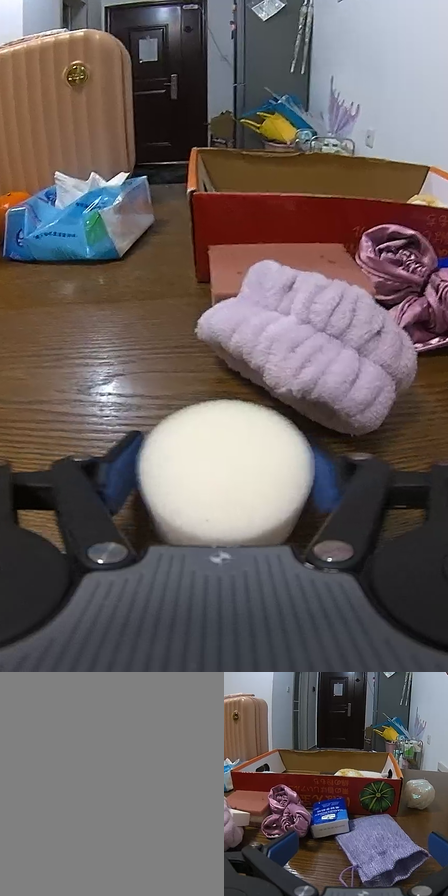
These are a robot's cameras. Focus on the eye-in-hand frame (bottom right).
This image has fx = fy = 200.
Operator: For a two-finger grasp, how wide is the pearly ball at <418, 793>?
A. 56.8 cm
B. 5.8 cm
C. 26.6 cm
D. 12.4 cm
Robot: B. 5.8 cm
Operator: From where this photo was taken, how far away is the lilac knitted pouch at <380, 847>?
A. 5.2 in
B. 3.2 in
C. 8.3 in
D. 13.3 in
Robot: C. 8.3 in
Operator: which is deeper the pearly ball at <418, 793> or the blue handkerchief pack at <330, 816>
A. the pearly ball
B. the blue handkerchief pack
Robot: A. the pearly ball
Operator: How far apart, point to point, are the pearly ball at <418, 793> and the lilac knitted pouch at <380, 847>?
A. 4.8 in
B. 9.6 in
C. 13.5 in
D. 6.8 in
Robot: D. 6.8 in
